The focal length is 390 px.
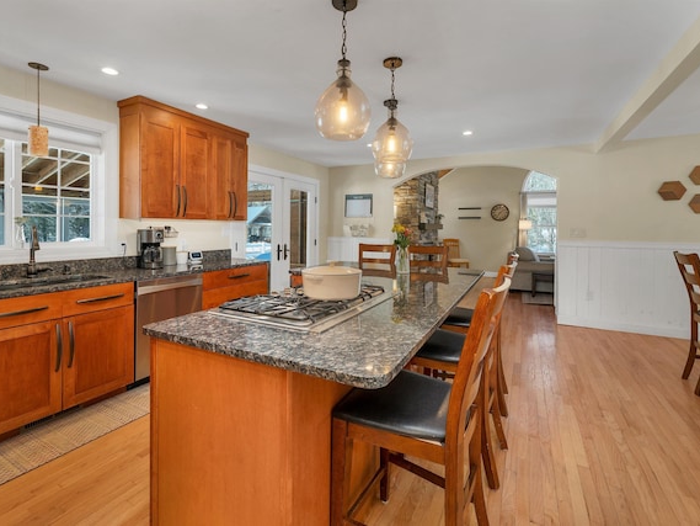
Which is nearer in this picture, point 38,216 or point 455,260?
point 38,216

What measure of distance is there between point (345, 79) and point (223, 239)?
3009 millimetres

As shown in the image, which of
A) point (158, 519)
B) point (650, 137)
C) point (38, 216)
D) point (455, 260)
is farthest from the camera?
point (455, 260)

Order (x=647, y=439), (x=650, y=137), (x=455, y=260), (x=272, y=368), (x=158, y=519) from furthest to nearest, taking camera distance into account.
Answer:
(x=455, y=260) > (x=650, y=137) > (x=647, y=439) > (x=158, y=519) > (x=272, y=368)

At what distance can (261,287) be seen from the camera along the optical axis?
4.05 meters

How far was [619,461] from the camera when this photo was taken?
206 centimetres

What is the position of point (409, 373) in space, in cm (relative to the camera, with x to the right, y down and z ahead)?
(23, 43, 151)

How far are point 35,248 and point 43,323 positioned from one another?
0.70 meters

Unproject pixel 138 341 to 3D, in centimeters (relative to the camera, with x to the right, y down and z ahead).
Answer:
(-155, 58, 279)

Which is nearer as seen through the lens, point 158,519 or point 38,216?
point 158,519

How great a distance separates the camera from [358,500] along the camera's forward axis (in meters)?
1.37

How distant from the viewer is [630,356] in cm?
376

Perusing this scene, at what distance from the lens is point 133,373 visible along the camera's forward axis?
279 cm

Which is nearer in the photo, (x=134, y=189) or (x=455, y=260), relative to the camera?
(x=134, y=189)

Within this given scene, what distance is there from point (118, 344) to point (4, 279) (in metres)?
0.86

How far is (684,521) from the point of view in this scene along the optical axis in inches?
64.9

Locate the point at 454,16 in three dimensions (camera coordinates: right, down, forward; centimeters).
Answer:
(55, -129, 204)

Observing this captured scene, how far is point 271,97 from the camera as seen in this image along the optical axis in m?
3.27

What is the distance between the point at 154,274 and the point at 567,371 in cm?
350

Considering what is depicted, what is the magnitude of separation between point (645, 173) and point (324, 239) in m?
4.37

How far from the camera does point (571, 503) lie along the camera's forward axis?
1.75m

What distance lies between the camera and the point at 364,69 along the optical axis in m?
2.69

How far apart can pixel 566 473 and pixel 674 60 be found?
2.46m
